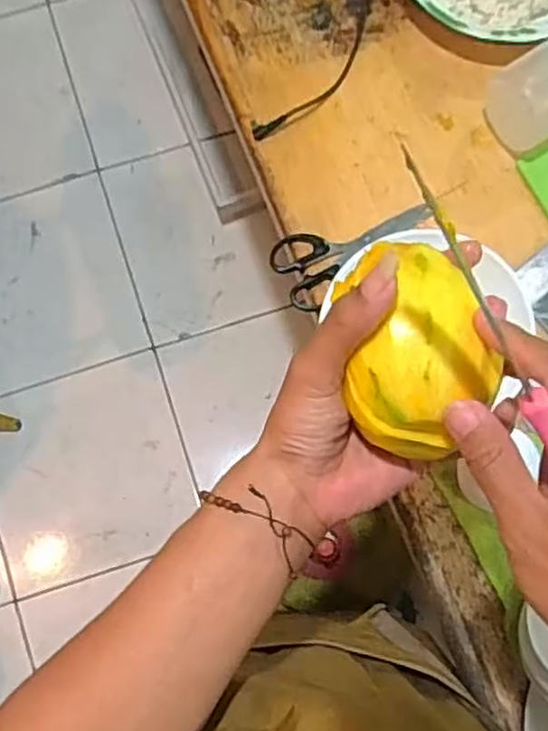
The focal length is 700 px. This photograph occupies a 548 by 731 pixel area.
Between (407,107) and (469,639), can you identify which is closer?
(469,639)

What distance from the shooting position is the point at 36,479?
1.418m

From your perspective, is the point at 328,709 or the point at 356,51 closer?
the point at 328,709

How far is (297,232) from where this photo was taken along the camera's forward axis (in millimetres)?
654

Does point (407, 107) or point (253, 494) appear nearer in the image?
point (253, 494)

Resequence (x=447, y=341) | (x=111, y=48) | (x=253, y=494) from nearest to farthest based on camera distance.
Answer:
(x=447, y=341) < (x=253, y=494) < (x=111, y=48)

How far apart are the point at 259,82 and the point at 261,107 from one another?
26 mm

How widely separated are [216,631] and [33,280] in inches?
51.76

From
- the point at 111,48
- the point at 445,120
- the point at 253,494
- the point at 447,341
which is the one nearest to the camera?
the point at 447,341

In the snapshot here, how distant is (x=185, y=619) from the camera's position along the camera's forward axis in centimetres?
33.9

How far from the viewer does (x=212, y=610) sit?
34.2cm

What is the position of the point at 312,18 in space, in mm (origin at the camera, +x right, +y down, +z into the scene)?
(37, -319, 714)

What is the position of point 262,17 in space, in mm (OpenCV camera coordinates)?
(-9, -321, 718)

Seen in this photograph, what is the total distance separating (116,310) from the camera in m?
1.494

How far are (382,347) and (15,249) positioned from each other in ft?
4.489

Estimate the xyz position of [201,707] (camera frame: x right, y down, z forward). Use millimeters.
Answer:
(-38, 176, 341)

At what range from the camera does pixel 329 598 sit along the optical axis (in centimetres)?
88.0

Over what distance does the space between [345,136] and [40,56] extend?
1.189 meters

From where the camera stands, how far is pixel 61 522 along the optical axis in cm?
140.6

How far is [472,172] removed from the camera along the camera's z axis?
662 millimetres

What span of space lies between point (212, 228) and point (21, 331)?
0.452 metres

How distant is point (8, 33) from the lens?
1.644m

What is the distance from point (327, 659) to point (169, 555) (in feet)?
0.620
